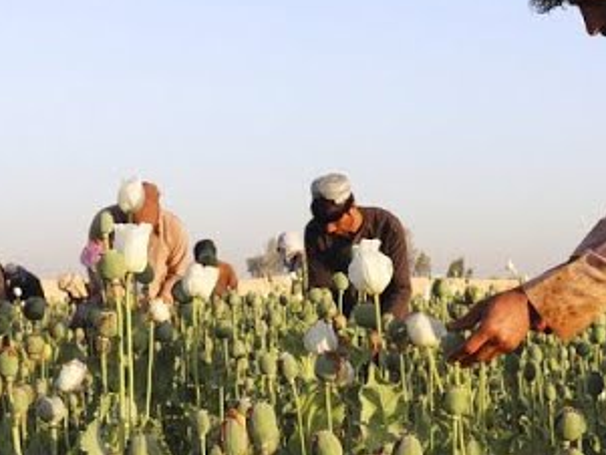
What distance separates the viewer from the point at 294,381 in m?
3.99

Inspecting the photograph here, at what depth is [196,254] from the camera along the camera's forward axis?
4.89 m

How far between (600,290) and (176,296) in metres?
1.64

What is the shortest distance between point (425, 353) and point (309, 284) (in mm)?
3205

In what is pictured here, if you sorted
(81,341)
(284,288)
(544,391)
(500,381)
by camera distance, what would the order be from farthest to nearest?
(284,288), (81,341), (500,381), (544,391)

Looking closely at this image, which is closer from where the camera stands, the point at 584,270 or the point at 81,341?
the point at 584,270

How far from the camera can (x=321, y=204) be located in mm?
7084

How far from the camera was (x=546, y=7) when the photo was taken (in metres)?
3.35

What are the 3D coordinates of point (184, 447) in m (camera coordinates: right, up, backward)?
(-0.35, -0.65, -4.46)

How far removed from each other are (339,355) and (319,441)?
25.4 inches

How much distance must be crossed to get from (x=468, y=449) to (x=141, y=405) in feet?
4.69

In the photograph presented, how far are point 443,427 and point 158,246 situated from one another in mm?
3786

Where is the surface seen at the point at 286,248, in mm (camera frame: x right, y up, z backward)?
(-95, -125, -8866)

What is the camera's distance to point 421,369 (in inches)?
181

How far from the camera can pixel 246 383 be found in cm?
451

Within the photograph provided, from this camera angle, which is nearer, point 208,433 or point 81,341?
point 208,433

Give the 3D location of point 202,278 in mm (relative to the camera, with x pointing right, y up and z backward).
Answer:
(-290, -148, -4336)

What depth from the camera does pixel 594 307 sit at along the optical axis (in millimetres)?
3075

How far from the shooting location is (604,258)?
10.1ft

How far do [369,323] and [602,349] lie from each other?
214 cm

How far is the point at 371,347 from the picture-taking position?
13.0ft

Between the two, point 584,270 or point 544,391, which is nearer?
point 584,270

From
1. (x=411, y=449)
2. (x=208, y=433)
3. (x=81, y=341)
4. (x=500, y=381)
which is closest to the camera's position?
(x=411, y=449)
